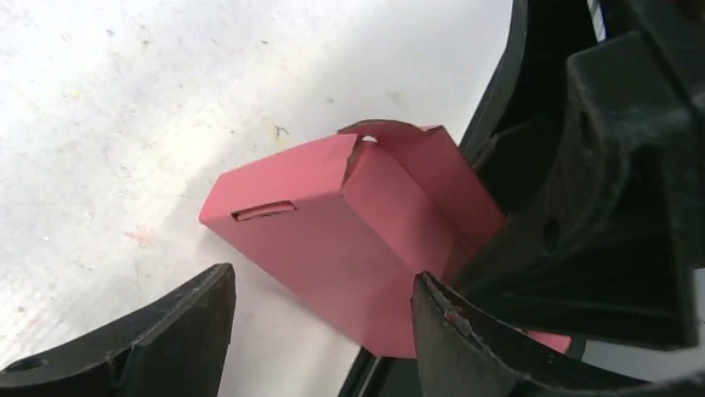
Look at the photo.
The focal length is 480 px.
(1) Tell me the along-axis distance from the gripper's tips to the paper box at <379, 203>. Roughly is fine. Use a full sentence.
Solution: Ignoring sideways offset, the paper box at <379, 203> is ahead of the fingertips along the gripper's axis by 2 centimetres.
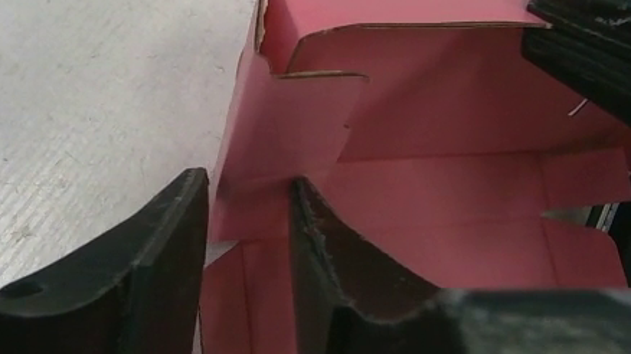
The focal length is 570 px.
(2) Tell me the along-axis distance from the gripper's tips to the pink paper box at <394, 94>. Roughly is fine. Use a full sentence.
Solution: Ignoring sideways offset, the pink paper box at <394, 94> is ahead of the fingertips along the gripper's axis by 2 centimetres.
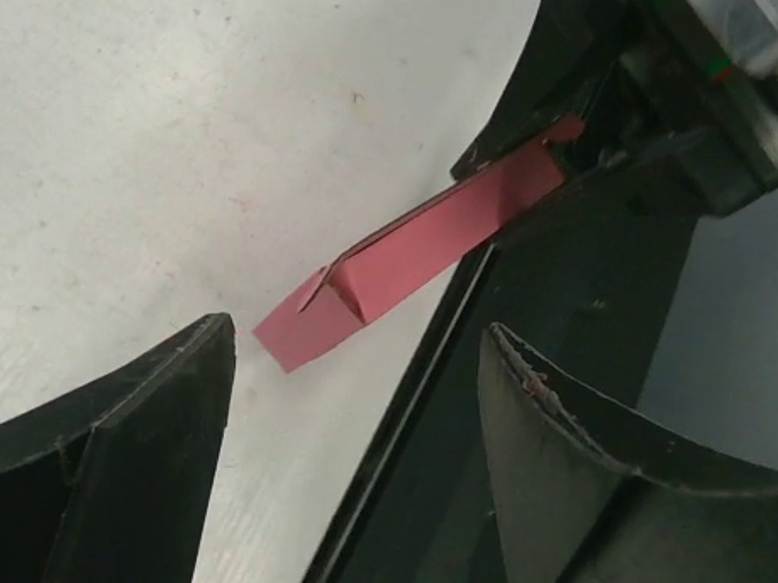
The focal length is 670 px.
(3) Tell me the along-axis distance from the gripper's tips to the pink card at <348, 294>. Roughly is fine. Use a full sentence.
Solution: Ignoring sideways offset, the pink card at <348, 294> is ahead of the fingertips along the gripper's axis by 5 centimetres.
